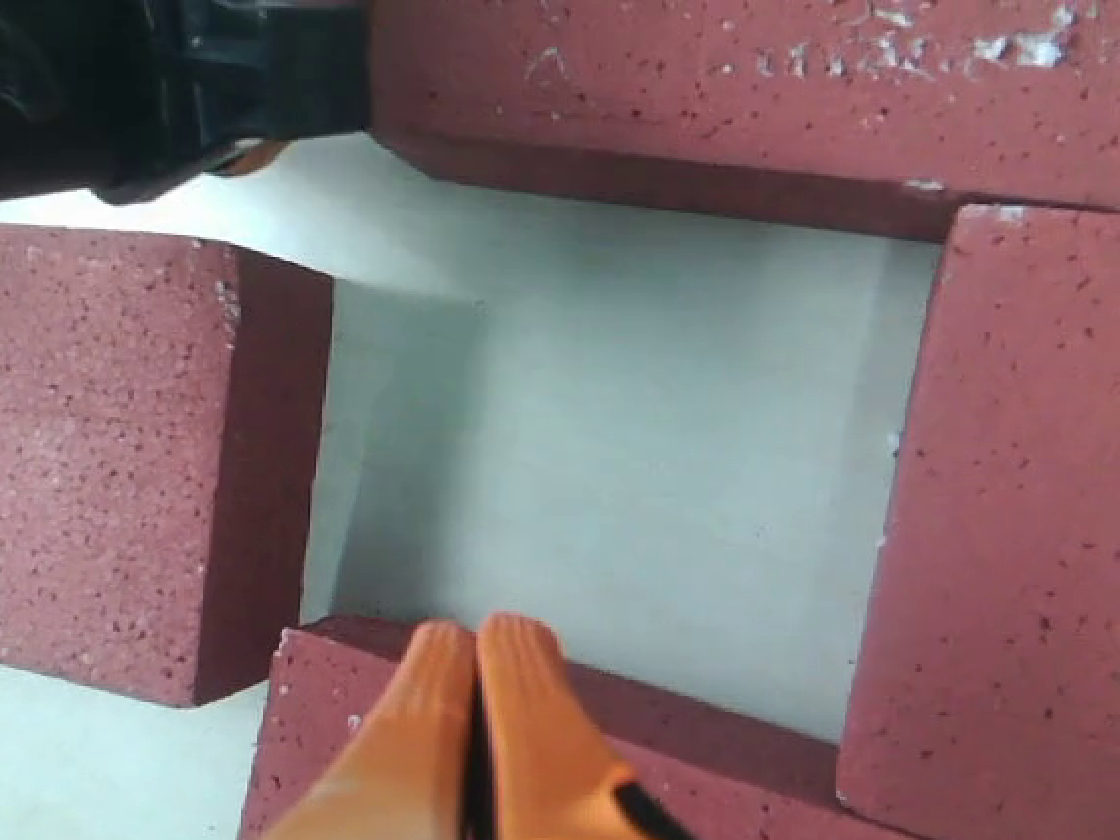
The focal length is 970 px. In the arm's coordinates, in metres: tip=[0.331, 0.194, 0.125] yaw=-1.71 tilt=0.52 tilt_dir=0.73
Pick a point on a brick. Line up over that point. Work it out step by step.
Brick: pixel (89, 406)
Where the gripper would land: (689, 547)
Offset right in the picture ≈ -0.148 m
Offset up in the picture ≈ 0.032 m
Picture right, in the arm's axes = (cos(yaw), sin(yaw)) = (cos(-1.71), sin(-1.71)) = (-0.139, -0.990)
Picture up, in the arm's axes = (-sin(yaw), cos(yaw)) = (0.990, -0.139)
Move = offset right × picture right + offset up × picture up = -0.148 × (-0.139, -0.990) + 0.032 × (0.990, -0.139) = (0.052, 0.142) m
New position = tip + move = (0.331, 0.194) + (0.052, 0.142) = (0.383, 0.336) m
Length of the move = √(0.052² + 0.142²) = 0.151 m
Lined up before moving (within 0.02 m)? 0.151 ≥ 0.02, so no
